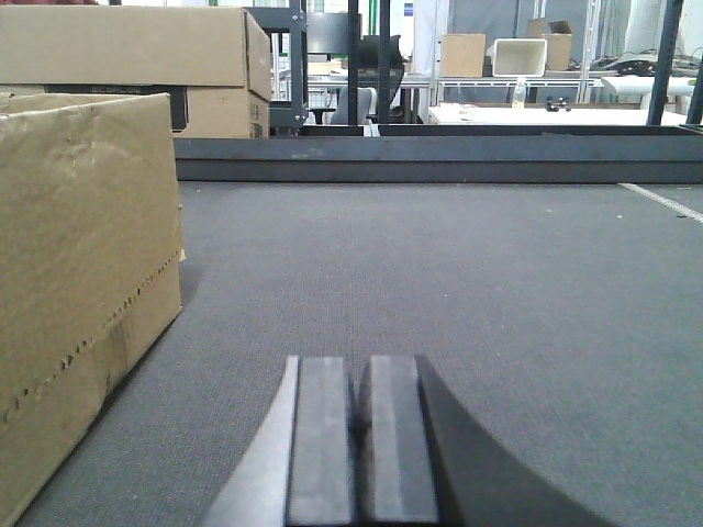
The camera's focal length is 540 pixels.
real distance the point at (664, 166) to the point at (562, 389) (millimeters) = 715
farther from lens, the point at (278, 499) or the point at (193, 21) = point at (193, 21)
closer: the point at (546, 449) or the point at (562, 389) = point at (546, 449)
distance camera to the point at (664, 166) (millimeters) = 938
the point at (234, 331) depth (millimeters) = 461
